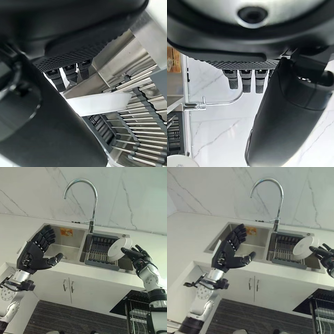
Guess how far the spot at (108, 41) is from the lens. Report lengths in inches. A rough figure will do. Answer: Looking through the camera, the spot at (108, 41) is about 3 in away.
The spot at (87, 47) is less than 4 in from camera, true? Answer yes or no. Answer: Yes
How far does the spot at (85, 139) lie from the point of view of this shot, in inches? A rough figure will do. Answer: The scene depth at the spot at (85, 139) is 3 in.
